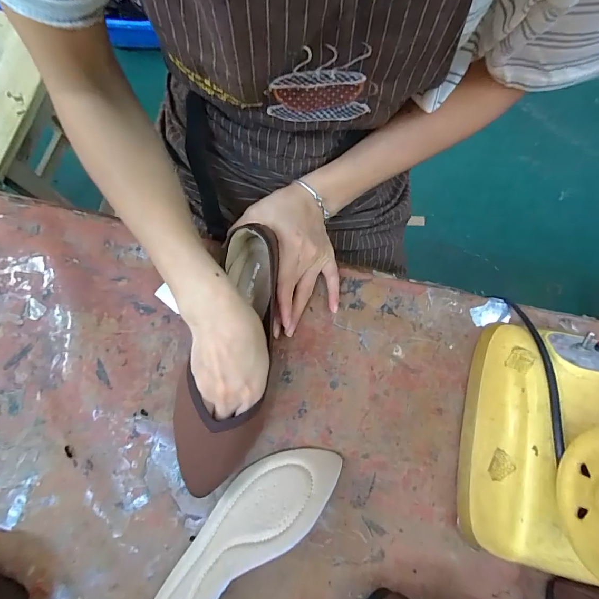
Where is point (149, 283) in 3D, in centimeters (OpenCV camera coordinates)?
(-16.0, -1.5, 37.5)

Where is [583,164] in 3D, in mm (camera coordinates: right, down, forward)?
(999, -468, 1232)

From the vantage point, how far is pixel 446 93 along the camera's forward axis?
331 millimetres

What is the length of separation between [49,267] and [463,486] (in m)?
0.473

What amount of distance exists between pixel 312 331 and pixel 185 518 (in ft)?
0.714

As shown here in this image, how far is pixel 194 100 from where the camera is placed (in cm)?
36.6

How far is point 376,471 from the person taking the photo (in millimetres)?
329

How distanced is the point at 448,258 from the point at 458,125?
865 mm

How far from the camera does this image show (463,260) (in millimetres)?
1137

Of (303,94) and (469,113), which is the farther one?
(469,113)

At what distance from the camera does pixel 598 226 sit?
3.952 ft

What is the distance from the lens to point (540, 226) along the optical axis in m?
1.181

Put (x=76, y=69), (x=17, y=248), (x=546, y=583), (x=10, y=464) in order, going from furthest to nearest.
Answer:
(x=17, y=248), (x=10, y=464), (x=546, y=583), (x=76, y=69)

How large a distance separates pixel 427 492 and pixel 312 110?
1.201 ft

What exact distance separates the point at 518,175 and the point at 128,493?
1.389 meters

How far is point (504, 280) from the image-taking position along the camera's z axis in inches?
43.31

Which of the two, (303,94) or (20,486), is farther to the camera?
(20,486)

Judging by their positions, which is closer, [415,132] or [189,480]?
[189,480]

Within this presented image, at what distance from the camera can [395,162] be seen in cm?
37.0

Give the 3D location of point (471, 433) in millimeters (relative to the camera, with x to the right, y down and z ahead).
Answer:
(166, 131, 322)

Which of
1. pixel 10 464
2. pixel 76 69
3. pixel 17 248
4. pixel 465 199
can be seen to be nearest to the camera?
pixel 76 69

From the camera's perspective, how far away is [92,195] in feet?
3.733

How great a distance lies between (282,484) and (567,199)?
1433 millimetres
